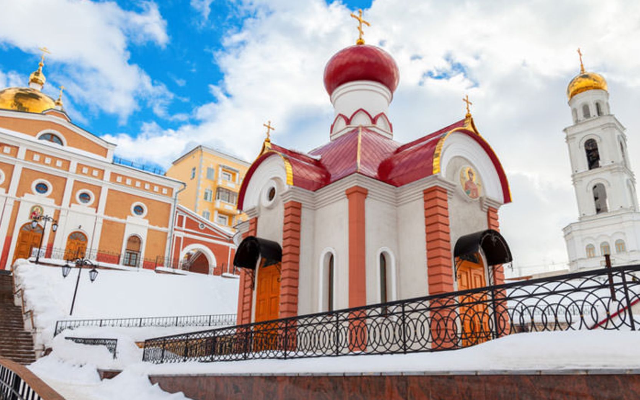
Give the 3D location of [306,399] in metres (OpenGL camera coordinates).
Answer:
(-0.19, -2.73, -6.28)

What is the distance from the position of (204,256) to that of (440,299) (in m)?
29.9

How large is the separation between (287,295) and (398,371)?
600 centimetres

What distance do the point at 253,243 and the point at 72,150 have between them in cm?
2292

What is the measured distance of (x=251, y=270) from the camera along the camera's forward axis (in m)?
13.0

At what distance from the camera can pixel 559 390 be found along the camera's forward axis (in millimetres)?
4046

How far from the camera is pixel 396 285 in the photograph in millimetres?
11004

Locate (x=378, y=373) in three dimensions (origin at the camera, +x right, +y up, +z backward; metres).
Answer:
(0.70, -2.08, -5.51)

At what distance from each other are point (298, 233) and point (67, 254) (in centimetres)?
2104

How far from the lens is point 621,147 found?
35.5m

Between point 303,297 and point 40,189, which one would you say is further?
point 40,189

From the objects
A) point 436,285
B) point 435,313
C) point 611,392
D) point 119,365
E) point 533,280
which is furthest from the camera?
point 119,365

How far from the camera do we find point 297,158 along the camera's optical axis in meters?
13.1

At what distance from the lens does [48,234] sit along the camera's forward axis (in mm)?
26720

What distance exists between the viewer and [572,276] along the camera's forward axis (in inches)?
181

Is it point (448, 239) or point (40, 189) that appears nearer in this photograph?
point (448, 239)

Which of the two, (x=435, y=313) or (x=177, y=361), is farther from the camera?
(x=177, y=361)

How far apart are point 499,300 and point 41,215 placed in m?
28.2

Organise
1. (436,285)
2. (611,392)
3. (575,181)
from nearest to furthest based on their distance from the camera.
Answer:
(611,392), (436,285), (575,181)

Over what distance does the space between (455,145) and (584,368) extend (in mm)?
8692

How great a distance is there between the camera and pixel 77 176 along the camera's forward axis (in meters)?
28.8

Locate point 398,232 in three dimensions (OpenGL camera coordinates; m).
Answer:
(1.96, -0.81, -11.57)

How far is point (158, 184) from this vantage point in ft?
105
